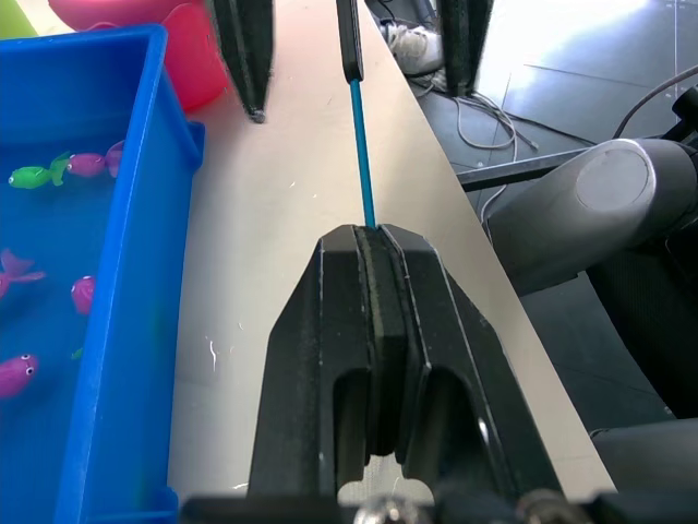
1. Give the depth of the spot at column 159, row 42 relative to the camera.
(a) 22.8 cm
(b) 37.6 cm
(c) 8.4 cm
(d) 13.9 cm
a
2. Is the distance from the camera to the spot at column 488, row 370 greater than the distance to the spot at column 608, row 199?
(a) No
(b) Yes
a
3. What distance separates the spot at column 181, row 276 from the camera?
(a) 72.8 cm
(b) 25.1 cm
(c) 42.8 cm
b
